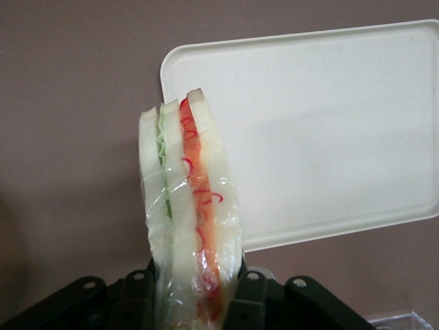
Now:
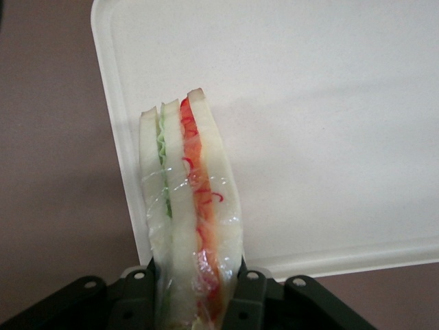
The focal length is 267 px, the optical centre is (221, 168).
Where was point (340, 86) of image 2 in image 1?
[317, 118]
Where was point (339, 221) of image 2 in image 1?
[317, 205]
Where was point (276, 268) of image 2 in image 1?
[277, 238]
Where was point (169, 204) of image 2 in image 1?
moved
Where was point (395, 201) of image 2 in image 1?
[352, 191]
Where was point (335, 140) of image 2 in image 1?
[315, 152]
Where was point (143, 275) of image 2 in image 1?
on the gripper
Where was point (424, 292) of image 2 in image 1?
[370, 250]
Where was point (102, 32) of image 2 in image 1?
[165, 79]
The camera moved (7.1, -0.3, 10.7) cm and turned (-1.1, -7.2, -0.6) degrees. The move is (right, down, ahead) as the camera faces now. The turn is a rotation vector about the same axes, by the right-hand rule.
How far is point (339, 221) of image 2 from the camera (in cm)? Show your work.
In image 1: (317, 205)
Lens distortion: small
Corrected for the turn = (317, 205) rotated by (1.1, 7.2, 0.6) degrees = (356, 203)
Shift in y = 203 − 221 = -18 px
Pixels from centre = 203 − 168 = 35 px
Depth = (focal length × move down − pixels from centre × move ahead) ÷ shift = (267 × (-0.3) − 35 × 10.7) ÷ (-18) = (-80.1 − 374.5) ÷ (-18) = -454.6 ÷ (-18) = 25.3 cm
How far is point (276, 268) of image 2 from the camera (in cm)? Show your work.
In image 1: (277, 238)
Lens distortion: small
Corrected for the turn = (277, 238) rotated by (1.1, 7.2, 0.6) degrees = (312, 236)
Shift in x = 312 − 276 = 36 px
Pixels from centre = 312 − 221 = 91 px
Depth = (focal length × move right − pixels from centre × move ahead) ÷ shift = (267 × 7.1 − 91 × 10.7) ÷ 36 = (1895.7 − 973.7) ÷ 36 = 922 ÷ 36 = 25.6 cm
